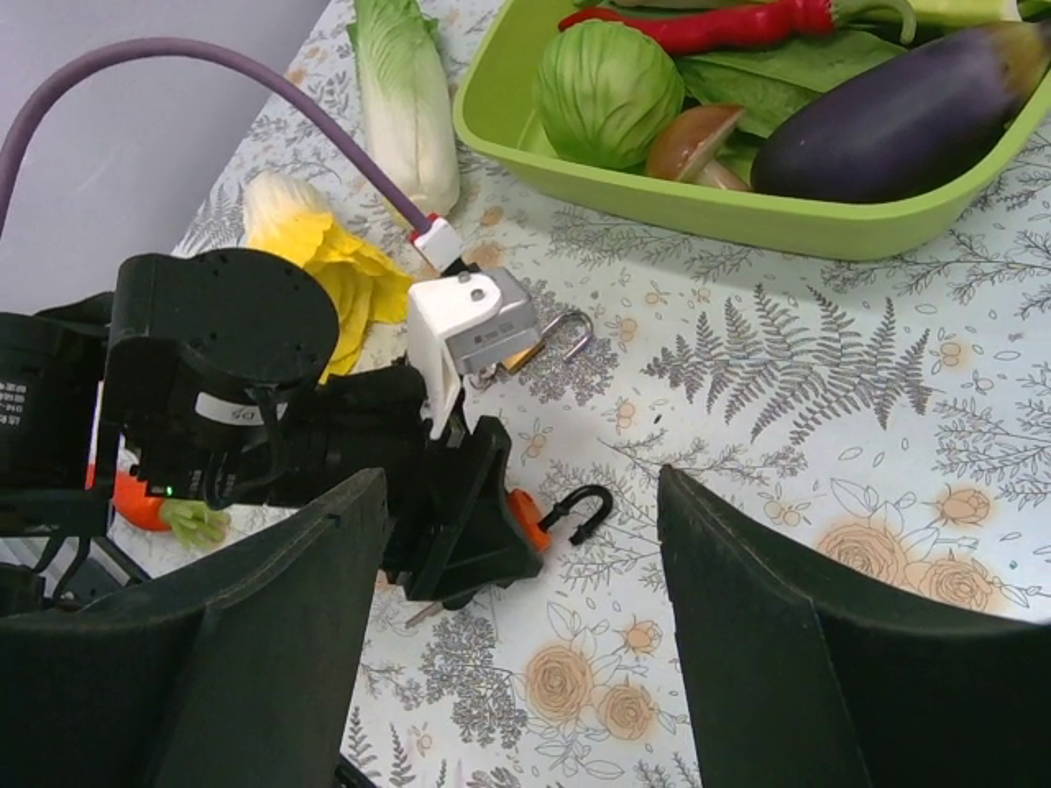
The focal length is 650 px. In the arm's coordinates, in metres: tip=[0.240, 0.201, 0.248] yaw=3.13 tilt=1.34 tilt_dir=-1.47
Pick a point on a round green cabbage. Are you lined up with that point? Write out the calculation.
Round green cabbage: at (608, 89)
Where the gripper would land if lowered vertically: (715, 610)
Error right in the image ≈ -0.011 m
Error up in the image ≈ 0.294 m
Image right, in the arm's axes = (cos(yaw), sin(yaw)) = (cos(3.13), sin(3.13)) = (-1.000, 0.012)
Image up, in the arm's axes = (-sin(yaw), cos(yaw)) = (-0.012, -1.000)
Move = error right · image right + error up · image up = -0.011 · (-1.000, 0.012) + 0.294 · (-0.012, -1.000) = (0.007, -0.294) m
Goal = tip + move = (0.240, 0.201) + (0.007, -0.294) = (0.247, -0.093) m
Length of the move = √(0.007² + (-0.294)²) = 0.294 m
Lined up (within 0.02 m)? 0.294 ≥ 0.02, so no
